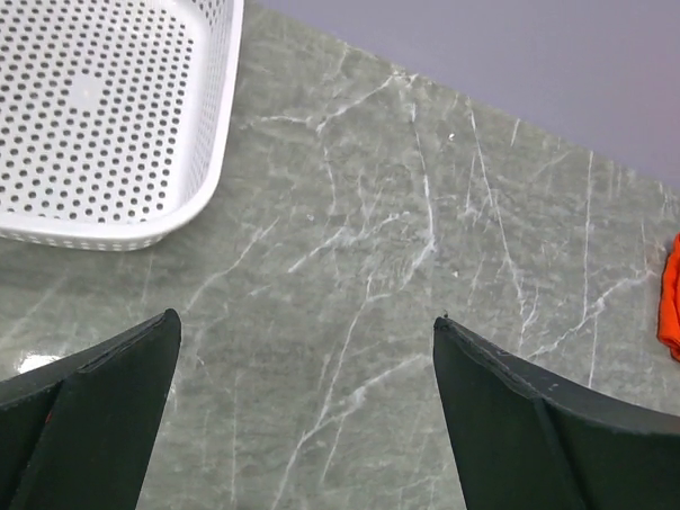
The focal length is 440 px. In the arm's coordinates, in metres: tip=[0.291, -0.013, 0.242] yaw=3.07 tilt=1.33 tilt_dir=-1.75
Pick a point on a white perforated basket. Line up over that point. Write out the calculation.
White perforated basket: pixel (97, 100)
Where the gripper would land: (203, 408)
Gap right in the picture ≈ -0.129 m
Gap up in the picture ≈ 0.257 m
Picture right, in the arm's axes = (cos(yaw), sin(yaw)) = (cos(3.07), sin(3.07)) = (-0.997, 0.072)
Picture up, in the arm's axes = (-sin(yaw), cos(yaw)) = (-0.072, -0.997)
Move = gap right × picture right + gap up × picture up = -0.129 × (-0.997, 0.072) + 0.257 × (-0.072, -0.997) = (0.110, -0.266) m
Target = tip + move = (0.291, -0.013) + (0.110, -0.266) = (0.401, -0.279) m
Length of the move = √(0.110² + (-0.266)²) = 0.288 m
Lined up already (within 0.02 m)? 0.288 ≥ 0.02, so no
